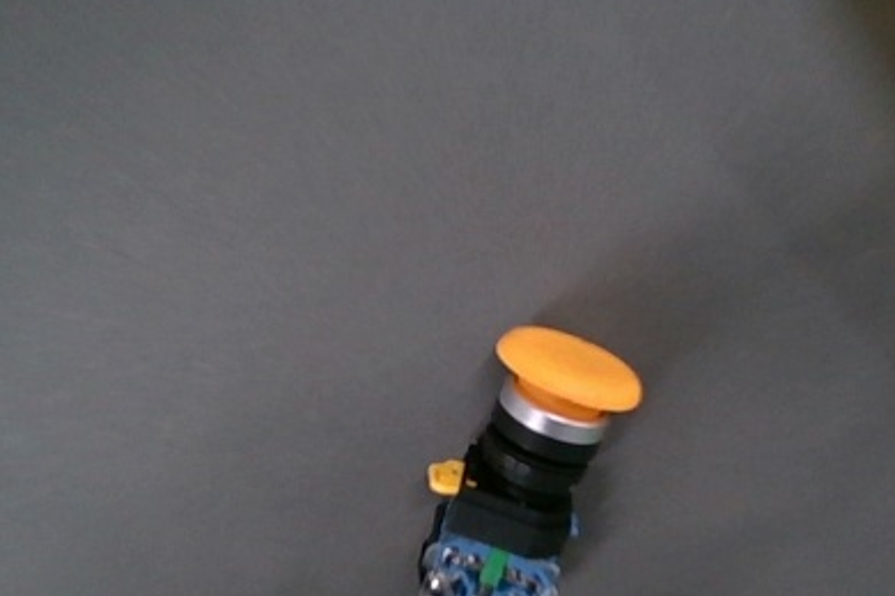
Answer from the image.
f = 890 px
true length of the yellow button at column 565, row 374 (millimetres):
36
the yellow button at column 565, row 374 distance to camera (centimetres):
21.4
